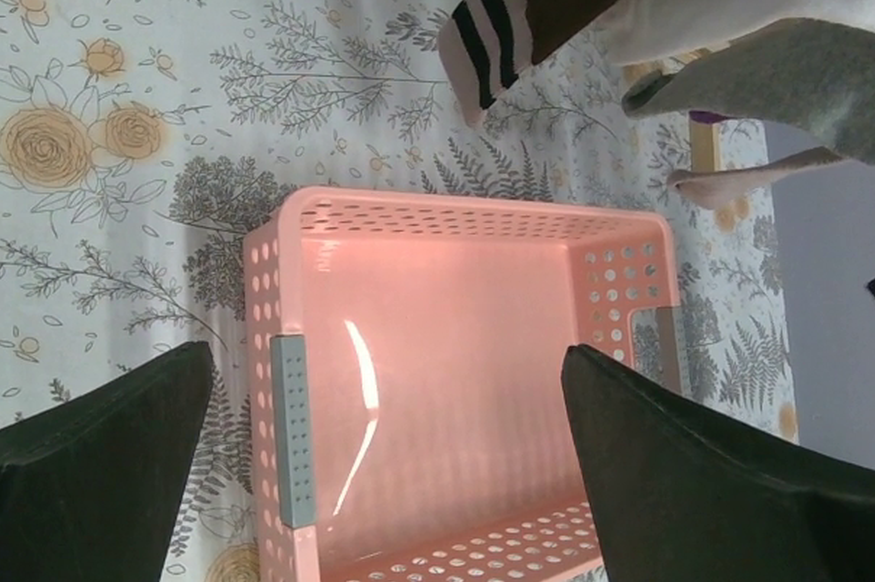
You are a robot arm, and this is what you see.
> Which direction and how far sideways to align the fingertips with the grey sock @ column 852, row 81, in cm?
Roughly 19.6 centimeters to the right.
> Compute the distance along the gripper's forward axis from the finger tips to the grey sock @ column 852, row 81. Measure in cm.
Around 15.0 centimeters to go.
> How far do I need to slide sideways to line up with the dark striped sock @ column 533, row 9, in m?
Best guess: 0.066 meters to the right.
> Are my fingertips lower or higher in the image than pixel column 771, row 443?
In the image, the fingertips appear higher than pixel column 771, row 443.
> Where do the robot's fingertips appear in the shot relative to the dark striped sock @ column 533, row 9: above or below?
In the shot, the robot's fingertips are below the dark striped sock @ column 533, row 9.
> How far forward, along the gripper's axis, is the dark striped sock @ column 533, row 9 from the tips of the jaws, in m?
Around 0.201 meters to go.
